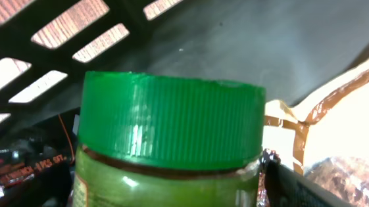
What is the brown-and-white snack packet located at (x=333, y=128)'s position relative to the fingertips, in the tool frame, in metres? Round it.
right by 0.07 meters, up by 0.02 meters, forward by 0.01 meters
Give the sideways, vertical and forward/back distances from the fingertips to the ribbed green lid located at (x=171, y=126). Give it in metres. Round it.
right by 0.00 meters, up by 0.04 meters, back by 0.02 meters
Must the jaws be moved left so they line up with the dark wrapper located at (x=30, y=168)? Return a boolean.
true
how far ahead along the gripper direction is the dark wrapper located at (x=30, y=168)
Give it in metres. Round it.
0.02 meters
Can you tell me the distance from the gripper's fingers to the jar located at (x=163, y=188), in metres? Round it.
0.04 meters
